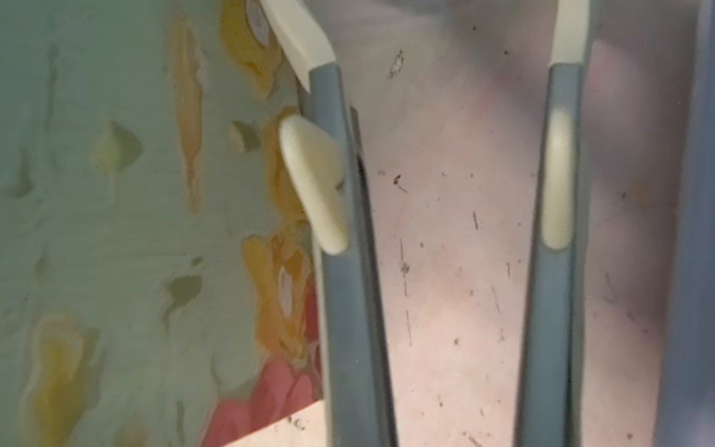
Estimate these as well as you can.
How far off is pixel (513, 292) from whoever took this picture? Use cm. Round it. Number only. Answer: 16
What's the length of the vector from pixel (513, 292) to pixel (701, 363)? Use cm. Round it. Number only. Answer: 5
camera to pixel (628, 295) distance pls
Use cm. Round it. Number only. Answer: 14
How far does the camera sit from pixel (701, 363)? Use cm. Round it. Number only. Answer: 13
